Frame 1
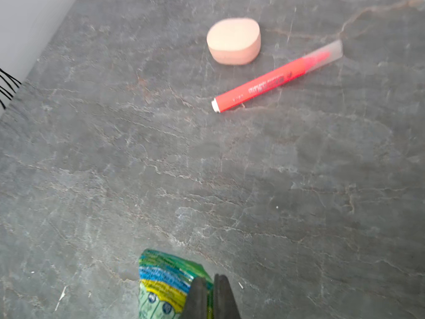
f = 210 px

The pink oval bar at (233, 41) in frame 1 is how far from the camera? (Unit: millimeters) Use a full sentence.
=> The pink oval bar at (233, 41) in frame 1 has a depth from the camera of 228 mm.
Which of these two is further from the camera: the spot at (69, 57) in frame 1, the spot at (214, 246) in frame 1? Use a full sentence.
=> Given the spot at (69, 57) in frame 1 and the spot at (214, 246) in frame 1, the farther one from the lens is the spot at (69, 57) in frame 1.
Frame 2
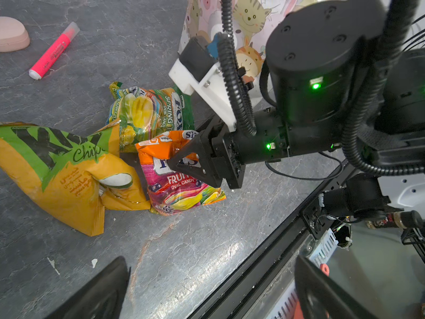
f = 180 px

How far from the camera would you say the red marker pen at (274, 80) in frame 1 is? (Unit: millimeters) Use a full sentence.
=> From where the picture was taken, the red marker pen at (274, 80) in frame 1 is about 215 mm away.
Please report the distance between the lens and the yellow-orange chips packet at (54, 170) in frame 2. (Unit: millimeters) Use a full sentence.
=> Seen from the camera, the yellow-orange chips packet at (54, 170) in frame 2 lies at a depth of 202 mm.
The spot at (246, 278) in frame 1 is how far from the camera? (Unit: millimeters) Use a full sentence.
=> The spot at (246, 278) in frame 1 sits 178 mm from the camera.
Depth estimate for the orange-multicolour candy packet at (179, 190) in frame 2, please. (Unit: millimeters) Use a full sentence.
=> The orange-multicolour candy packet at (179, 190) in frame 2 sits 240 mm from the camera.
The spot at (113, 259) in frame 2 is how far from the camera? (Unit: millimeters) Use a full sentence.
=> The depth of the spot at (113, 259) in frame 2 is 253 mm.
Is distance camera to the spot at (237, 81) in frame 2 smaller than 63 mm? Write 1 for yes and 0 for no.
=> 0
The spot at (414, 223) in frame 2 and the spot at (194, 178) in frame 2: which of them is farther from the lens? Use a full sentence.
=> Of the spot at (414, 223) in frame 2 and the spot at (194, 178) in frame 2, the more remote from the camera is the spot at (414, 223) in frame 2.
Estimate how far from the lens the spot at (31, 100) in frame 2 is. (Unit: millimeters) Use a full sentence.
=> The spot at (31, 100) in frame 2 sits 277 mm from the camera.
